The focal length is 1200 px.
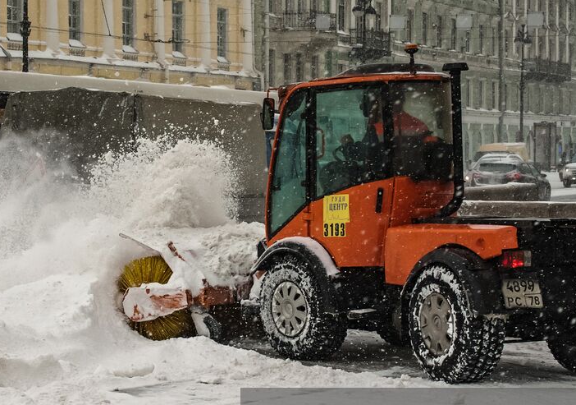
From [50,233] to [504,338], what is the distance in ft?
18.5

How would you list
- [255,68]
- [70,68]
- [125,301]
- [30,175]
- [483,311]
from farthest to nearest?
1. [255,68]
2. [70,68]
3. [30,175]
4. [125,301]
5. [483,311]

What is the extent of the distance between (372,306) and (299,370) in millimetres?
905

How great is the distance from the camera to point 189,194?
1187cm

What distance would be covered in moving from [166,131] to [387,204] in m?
7.99

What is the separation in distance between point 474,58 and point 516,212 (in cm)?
5962

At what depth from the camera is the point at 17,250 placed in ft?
43.4

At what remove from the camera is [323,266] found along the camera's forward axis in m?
9.63

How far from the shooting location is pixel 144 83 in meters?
22.3

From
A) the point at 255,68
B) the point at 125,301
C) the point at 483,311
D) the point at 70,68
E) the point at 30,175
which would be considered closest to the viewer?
the point at 483,311

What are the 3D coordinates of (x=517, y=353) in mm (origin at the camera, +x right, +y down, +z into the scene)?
(2008, 1322, 10688)

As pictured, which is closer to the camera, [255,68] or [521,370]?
[521,370]

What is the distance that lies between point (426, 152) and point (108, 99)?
8.51 m

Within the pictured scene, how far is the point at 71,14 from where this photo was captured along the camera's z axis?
42.0m

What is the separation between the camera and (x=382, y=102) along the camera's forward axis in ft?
31.5

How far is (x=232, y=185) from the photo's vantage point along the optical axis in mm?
13315

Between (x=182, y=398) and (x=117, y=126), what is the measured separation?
9.23 meters

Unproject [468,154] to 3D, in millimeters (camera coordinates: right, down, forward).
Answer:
(9912, -2676, 66707)

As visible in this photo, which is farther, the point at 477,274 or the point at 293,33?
the point at 293,33

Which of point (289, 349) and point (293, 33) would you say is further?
point (293, 33)

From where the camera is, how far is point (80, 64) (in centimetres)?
4146

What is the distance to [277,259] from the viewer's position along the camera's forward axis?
33.1 feet

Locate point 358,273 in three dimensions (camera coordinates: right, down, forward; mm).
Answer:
(563, 566, 9731)
